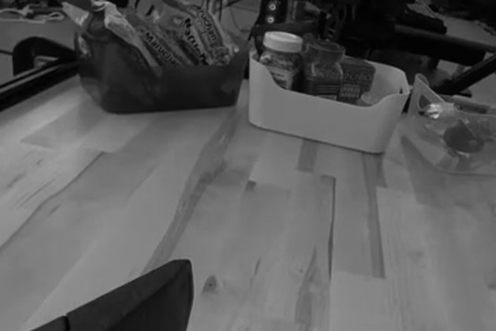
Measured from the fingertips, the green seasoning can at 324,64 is 17.5 inches away.
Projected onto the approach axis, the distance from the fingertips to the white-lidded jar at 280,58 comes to 17.5 inches.
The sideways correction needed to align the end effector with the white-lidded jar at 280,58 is 1.8 inches to the left.
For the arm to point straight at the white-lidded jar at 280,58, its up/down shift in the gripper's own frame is 1.2 inches up.
